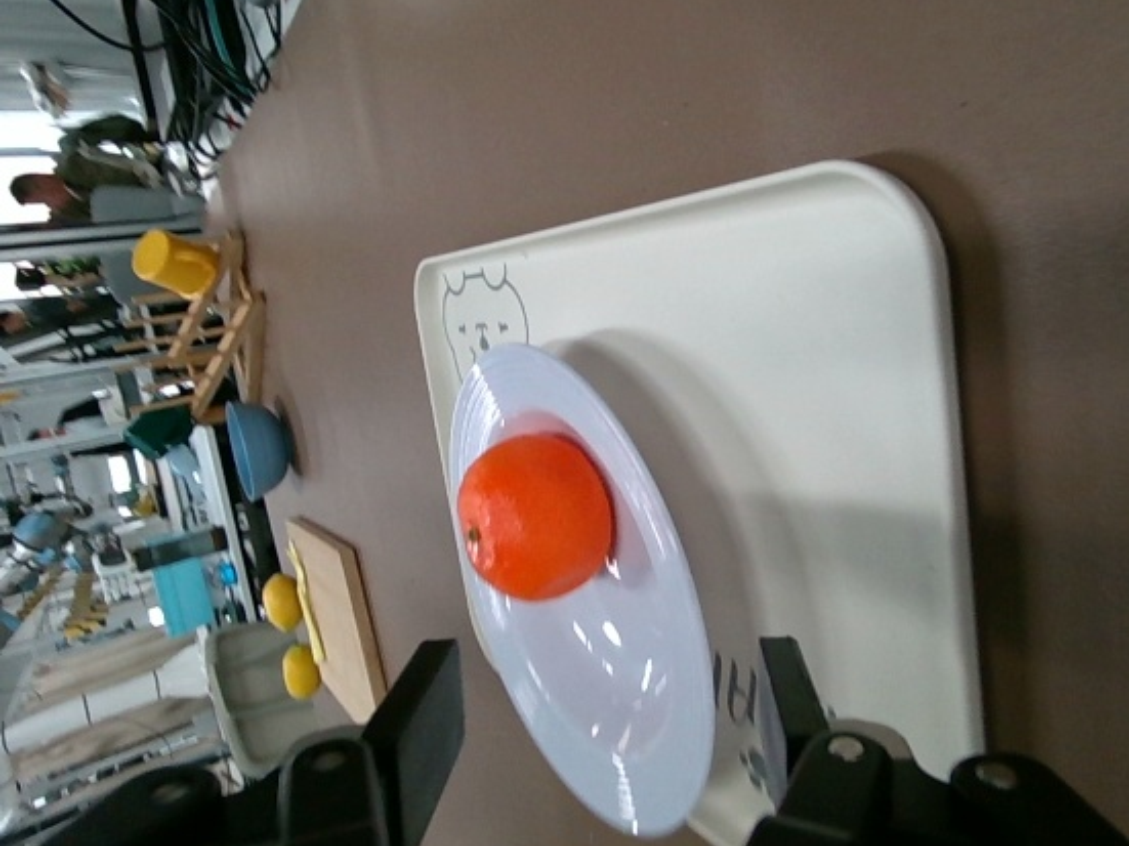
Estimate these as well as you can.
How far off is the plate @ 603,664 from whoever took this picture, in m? About 0.387 m.
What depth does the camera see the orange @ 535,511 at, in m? About 0.319 m.
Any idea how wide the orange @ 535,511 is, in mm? About 63 mm.
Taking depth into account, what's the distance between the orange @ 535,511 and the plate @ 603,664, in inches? About 4.4 in.
